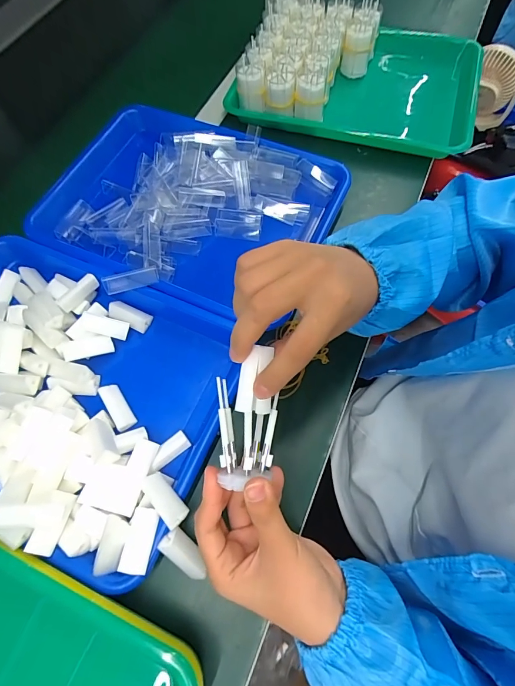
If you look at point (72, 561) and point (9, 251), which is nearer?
point (72, 561)

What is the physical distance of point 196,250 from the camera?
428 mm

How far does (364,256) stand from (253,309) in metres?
0.11

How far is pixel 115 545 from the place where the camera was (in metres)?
0.28

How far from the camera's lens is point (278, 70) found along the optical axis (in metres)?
0.46

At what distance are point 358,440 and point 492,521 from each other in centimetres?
16.8

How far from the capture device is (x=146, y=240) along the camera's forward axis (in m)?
0.42

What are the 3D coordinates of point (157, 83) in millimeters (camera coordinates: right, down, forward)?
(-246, -638, 875)

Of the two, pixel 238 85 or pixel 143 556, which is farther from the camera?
pixel 238 85

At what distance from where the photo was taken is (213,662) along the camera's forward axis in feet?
0.91

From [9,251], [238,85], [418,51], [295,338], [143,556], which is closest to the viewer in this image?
[295,338]

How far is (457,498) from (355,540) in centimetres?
16.0

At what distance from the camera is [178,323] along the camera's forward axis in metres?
0.38

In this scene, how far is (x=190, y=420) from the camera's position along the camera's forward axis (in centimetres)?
34.8

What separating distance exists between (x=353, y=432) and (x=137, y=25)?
0.94 m

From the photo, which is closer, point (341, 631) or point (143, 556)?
point (341, 631)

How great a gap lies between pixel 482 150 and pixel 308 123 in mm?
671

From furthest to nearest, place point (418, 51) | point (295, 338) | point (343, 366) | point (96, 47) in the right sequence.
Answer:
1. point (96, 47)
2. point (418, 51)
3. point (343, 366)
4. point (295, 338)

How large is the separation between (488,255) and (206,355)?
30.0cm

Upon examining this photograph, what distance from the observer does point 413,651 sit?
21.3 centimetres

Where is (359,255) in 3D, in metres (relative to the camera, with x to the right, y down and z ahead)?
(0.075, -0.064, 0.261)

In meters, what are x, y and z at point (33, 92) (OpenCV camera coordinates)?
(-0.534, -0.596, 0.849)

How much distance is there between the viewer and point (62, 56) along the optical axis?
811mm
